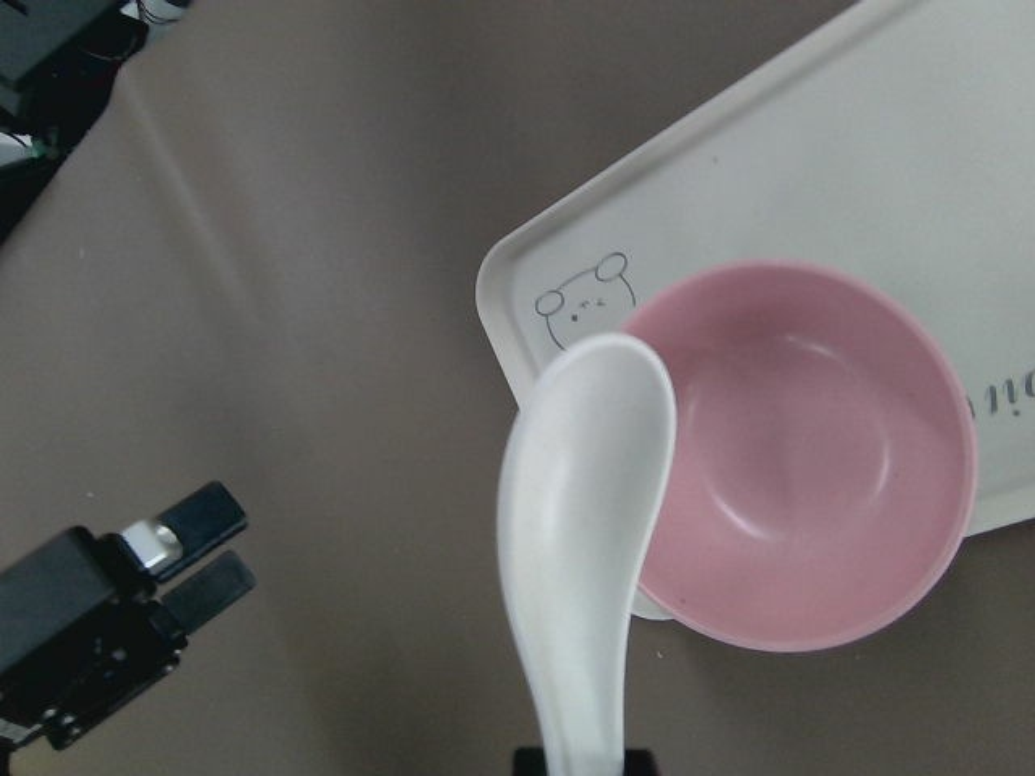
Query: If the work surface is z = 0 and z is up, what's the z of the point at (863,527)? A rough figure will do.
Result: ~0.07 m
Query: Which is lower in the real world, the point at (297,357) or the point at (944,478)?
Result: the point at (297,357)
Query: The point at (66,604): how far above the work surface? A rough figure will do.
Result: ~0.25 m
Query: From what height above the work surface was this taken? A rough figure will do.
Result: ~0.36 m
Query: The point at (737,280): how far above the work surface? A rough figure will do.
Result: ~0.10 m
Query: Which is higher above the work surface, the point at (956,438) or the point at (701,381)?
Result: the point at (956,438)
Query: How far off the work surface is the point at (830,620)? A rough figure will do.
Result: ~0.09 m
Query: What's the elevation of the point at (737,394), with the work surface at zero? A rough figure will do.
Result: ~0.06 m
